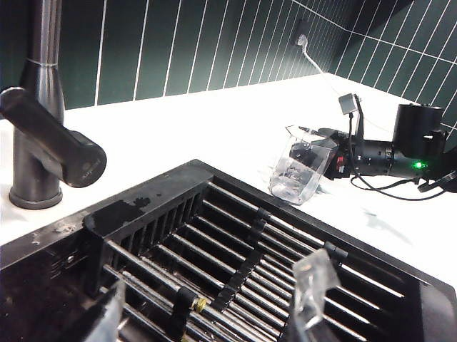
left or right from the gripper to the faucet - left
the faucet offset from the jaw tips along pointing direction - 6.3 in
